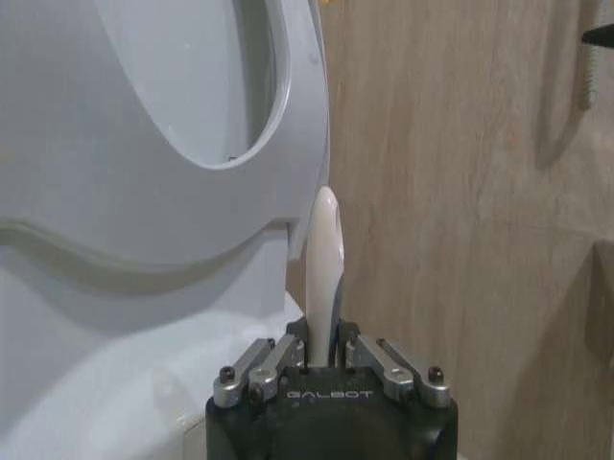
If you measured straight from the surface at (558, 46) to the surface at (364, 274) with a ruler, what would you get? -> 46.2 cm
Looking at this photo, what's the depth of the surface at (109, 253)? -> 19.6 cm
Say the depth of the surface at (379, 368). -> 13.9 cm
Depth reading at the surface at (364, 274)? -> 68.3 cm
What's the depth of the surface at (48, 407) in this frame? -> 17.8 cm
